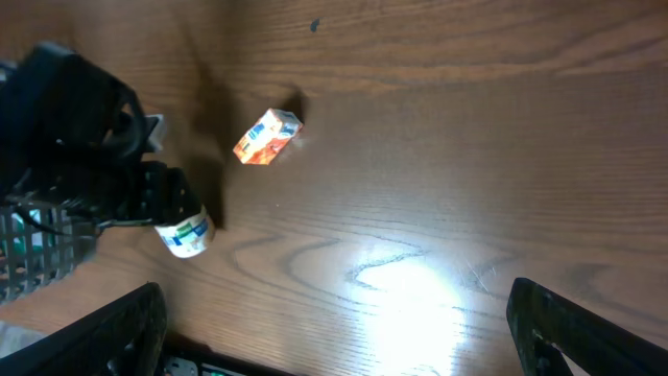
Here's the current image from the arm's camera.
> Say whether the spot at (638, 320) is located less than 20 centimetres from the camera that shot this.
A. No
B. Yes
A
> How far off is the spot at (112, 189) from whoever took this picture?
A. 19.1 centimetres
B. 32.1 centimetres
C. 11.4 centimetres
B
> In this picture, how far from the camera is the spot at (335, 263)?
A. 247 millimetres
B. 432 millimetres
B
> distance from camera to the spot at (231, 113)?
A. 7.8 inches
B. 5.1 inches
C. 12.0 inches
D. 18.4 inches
D
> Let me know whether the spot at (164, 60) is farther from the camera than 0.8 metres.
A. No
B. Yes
A
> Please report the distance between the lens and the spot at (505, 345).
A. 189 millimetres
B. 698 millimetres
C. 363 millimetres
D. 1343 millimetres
C
